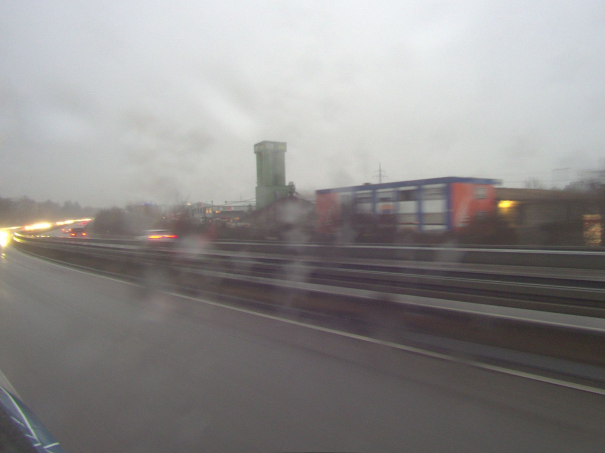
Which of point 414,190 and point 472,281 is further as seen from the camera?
point 414,190

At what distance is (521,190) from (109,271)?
60.7ft

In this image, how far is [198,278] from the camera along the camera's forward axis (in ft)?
36.5

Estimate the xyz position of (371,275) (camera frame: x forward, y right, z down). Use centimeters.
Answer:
(646, 121, 82)

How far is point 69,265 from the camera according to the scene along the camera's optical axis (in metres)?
18.2

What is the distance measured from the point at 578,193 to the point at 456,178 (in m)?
26.9

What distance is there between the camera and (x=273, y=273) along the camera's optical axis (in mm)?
8256

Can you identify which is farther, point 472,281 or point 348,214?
point 348,214

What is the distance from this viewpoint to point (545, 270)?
488 centimetres

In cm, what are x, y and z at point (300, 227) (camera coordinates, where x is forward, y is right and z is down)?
(2827, -16, 3)

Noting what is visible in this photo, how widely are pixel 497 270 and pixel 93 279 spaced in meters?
11.8

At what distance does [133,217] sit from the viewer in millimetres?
72155

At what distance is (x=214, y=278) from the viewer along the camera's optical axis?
11.8 m

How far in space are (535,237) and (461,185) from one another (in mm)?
28500

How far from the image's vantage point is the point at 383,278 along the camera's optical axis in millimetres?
6302

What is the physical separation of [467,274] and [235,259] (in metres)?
6.53

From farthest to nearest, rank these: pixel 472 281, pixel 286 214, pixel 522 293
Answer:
pixel 286 214 → pixel 472 281 → pixel 522 293

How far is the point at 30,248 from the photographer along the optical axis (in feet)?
101

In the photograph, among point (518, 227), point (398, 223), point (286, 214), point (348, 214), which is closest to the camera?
point (518, 227)

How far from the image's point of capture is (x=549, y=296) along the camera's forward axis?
462cm

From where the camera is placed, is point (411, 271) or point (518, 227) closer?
point (411, 271)

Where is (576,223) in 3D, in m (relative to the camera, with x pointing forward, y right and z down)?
(16.65, 12.51, -0.12)

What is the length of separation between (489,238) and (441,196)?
88.3ft
